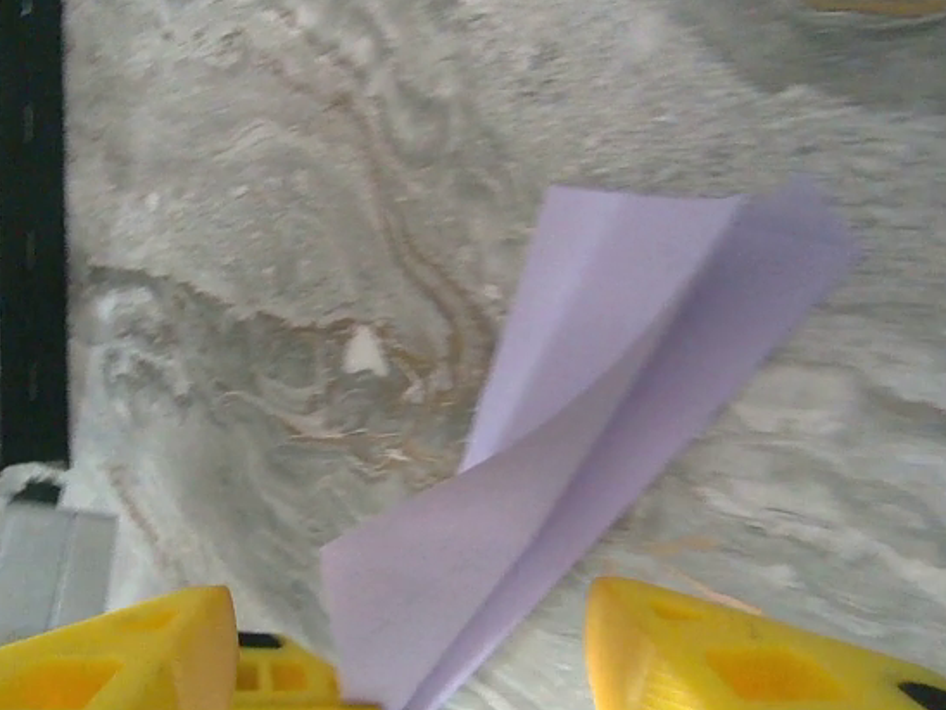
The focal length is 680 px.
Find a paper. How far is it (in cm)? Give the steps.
Pixel: (653, 303)
Edge pixels: (333, 631), (727, 199)
Apparent size = sqrt((727 - 333)^2 + (631 - 199)^2) = 585 px
Physical size ≈ 15.2 cm
Distance from the camera = focal length * physical size / apparent size = 680 * 15.2 / 585 = 17.7 cm
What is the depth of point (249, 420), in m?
0.28
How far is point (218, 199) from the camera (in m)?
0.30
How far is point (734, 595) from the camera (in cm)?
15.0
